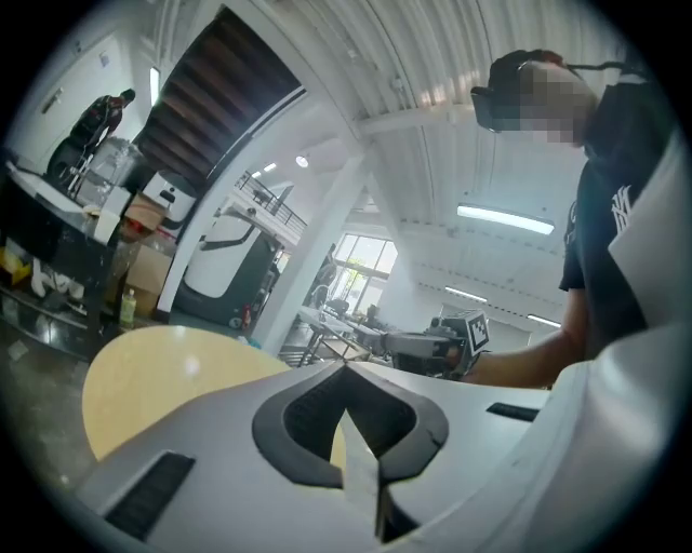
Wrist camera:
Input: does the point at [430, 224] sit further than 1m away from the lens
Output: yes
Input: Check if the point at [213, 248] is closer to camera than the point at [492, 233].
Output: yes
Input: what depth is the point at [197, 238] at
Output: 1.04m
Input: Which sits closer to the camera, the point at [223, 238] or the point at [414, 208], in this frame?
Output: the point at [223, 238]
Input: distance from camera to the point at [204, 246]?
Output: 1.10m
Input: Quick check: how far is the point at [223, 238] from the point at [492, 233]?
Output: 3.39m
